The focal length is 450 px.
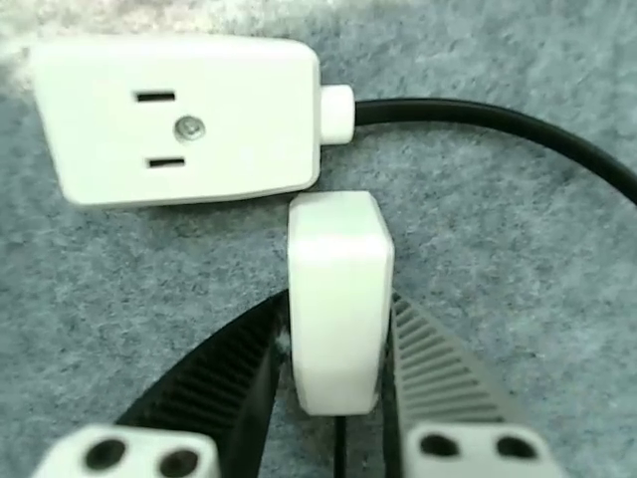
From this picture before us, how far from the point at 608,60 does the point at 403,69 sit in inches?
1.79

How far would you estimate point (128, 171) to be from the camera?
83 millimetres

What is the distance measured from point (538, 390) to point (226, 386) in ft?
0.335

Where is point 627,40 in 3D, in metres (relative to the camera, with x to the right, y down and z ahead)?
(0.067, -0.043, 0.097)

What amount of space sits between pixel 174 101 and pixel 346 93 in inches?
1.29

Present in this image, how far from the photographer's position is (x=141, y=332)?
124 mm

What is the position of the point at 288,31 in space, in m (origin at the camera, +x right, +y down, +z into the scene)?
(-0.006, -0.043, 0.093)

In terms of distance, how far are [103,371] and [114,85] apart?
0.087 meters

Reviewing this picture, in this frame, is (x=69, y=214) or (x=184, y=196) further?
(x=69, y=214)

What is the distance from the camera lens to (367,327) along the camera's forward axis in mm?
102

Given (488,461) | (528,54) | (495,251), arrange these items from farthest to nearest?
(495,251) > (528,54) > (488,461)

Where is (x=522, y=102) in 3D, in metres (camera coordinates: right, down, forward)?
(0.046, -0.031, 0.102)

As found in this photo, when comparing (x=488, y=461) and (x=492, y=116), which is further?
(x=492, y=116)

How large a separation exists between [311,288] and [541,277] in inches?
2.67

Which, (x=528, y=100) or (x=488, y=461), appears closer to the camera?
(x=488, y=461)

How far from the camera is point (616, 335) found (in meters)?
0.133

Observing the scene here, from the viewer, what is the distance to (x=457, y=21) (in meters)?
0.094

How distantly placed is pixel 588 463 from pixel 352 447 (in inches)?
3.37

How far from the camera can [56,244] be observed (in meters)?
0.112

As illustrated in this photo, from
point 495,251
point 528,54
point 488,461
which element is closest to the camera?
point 488,461

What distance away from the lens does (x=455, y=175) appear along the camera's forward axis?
0.356ft

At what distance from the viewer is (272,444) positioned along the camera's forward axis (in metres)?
0.147

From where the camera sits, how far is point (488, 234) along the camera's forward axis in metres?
0.116
